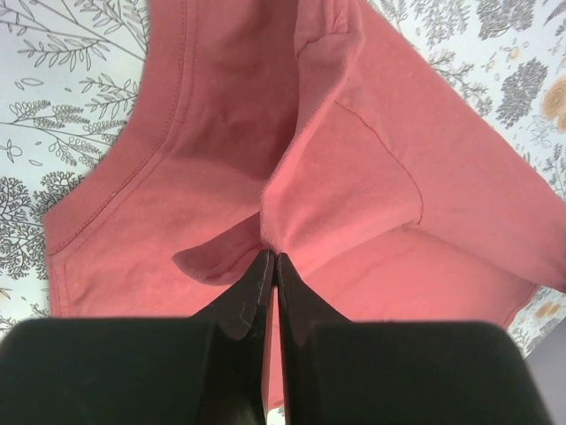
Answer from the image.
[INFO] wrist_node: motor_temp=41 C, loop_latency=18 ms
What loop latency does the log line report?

The log line reports a loop latency of 18 ms.

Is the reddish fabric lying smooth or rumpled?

Rumpled and partly folded over

Range to the point at (74,220) in m? Number only.

0.218

For the point at (388,173) and the point at (512,127), which is farther from the camera?

point at (512,127)

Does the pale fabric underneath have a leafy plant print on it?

Yes, it is printed with leaves and branches.

What's the depth of the cloth @ (354,150) in this frame in m? Number only.

0.259

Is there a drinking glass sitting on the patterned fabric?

No, there is no drinking glass in view.

